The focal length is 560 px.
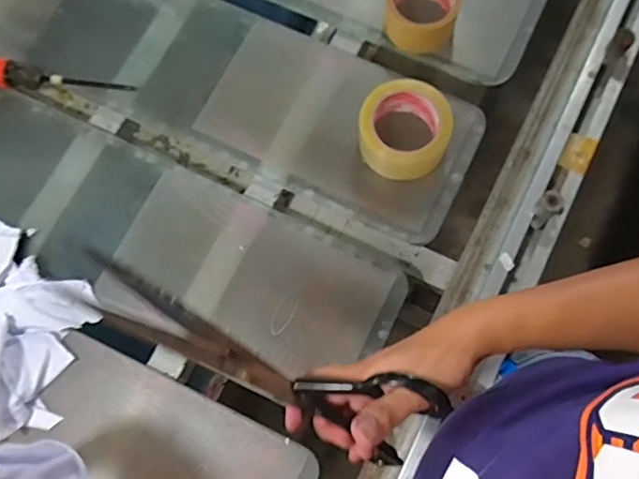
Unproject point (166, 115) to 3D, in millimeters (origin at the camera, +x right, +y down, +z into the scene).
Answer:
(-189, -153, 711)

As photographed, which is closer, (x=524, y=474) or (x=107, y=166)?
(x=524, y=474)

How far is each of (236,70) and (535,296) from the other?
0.490 metres

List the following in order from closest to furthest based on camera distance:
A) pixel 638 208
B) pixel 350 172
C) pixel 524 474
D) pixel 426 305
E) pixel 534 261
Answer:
pixel 524 474
pixel 534 261
pixel 350 172
pixel 426 305
pixel 638 208

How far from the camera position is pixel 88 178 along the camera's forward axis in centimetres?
69.9

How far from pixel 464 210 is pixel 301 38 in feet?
2.862

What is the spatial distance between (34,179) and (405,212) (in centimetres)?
44.9

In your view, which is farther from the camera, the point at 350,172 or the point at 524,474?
the point at 350,172

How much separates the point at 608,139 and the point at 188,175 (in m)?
1.198

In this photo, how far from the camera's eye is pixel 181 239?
65.8 cm

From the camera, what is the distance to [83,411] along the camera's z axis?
0.630 meters

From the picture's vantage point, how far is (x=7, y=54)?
2.398 ft

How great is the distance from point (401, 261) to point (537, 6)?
37.0 centimetres

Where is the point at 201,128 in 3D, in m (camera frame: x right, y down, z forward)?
(-0.145, -0.136, 0.704)

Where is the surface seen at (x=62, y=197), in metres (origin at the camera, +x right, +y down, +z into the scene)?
(-0.307, -0.050, 0.691)

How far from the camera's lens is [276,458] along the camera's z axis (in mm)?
602

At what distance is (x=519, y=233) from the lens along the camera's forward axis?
2.081ft

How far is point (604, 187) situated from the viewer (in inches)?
59.93

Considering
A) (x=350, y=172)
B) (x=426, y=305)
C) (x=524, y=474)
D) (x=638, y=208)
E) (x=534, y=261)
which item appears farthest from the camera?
(x=638, y=208)

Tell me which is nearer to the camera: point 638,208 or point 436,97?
point 436,97

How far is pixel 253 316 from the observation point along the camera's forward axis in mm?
642

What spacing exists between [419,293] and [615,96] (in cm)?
37.9

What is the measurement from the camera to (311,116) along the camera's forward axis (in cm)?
71.0
